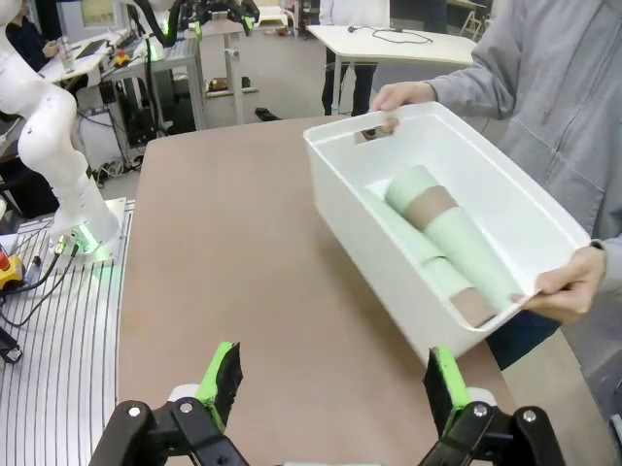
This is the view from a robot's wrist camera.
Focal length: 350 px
1. Estimate the distance that separates the basket at <389, 263> and pixel <175, 48>.
Roughly 234.2 centimetres.
2. How far is pixel <505, 69> beyond the basket at <389, 263> as seen from the camera?
Roughly 12.8 centimetres.
3. From this vantage point, how far off is pixel <369, 135>?
Roughly 52.6 centimetres.
